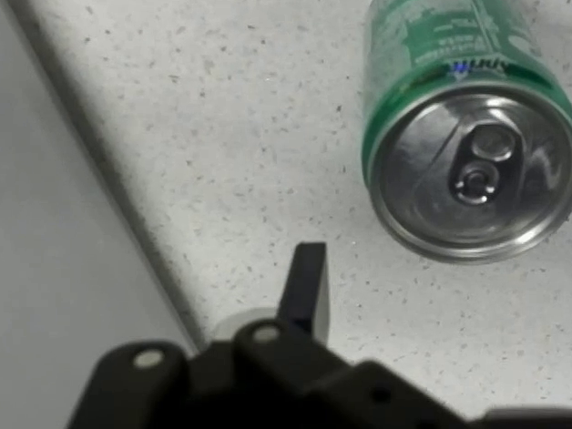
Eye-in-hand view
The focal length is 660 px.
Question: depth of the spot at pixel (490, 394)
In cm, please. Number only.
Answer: 35.6

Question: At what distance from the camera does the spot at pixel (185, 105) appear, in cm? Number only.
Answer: 27.2

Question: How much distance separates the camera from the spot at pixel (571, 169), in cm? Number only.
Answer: 15.5

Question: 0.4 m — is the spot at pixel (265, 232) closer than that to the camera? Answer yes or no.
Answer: Yes.

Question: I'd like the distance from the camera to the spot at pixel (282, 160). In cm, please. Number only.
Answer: 28.2

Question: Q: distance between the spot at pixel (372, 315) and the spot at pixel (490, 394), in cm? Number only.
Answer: 8.9

